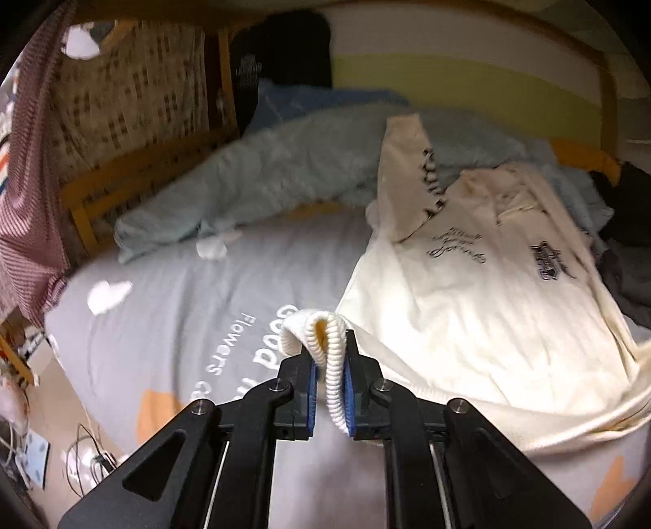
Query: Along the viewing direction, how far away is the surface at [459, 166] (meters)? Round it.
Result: 0.61
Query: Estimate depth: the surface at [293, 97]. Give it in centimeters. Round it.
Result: 88
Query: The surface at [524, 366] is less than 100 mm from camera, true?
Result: No
